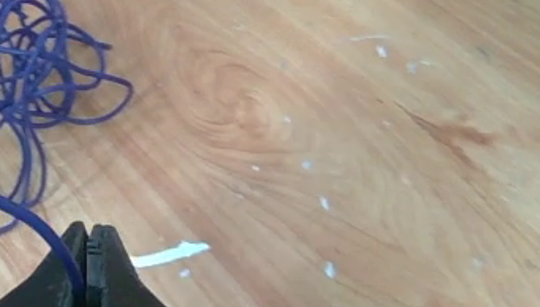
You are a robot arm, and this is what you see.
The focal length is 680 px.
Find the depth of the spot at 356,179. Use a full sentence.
The estimated depth of the spot at 356,179 from the camera is 225 mm.
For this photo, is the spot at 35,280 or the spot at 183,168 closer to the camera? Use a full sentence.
Looking at the spot at 35,280 and the spot at 183,168, the camera sits closer to the spot at 35,280.
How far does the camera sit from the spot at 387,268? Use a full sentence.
Seen from the camera, the spot at 387,268 lies at a depth of 215 mm.
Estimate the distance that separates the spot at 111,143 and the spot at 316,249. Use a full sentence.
The spot at 111,143 and the spot at 316,249 sit about 81 mm from each other.
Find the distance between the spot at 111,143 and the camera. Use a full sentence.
Along the camera's viewing axis, the spot at 111,143 is 240 mm out.
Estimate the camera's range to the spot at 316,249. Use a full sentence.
The camera is separated from the spot at 316,249 by 220 mm.
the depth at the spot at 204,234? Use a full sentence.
The distance from the camera to the spot at 204,234 is 225 mm.
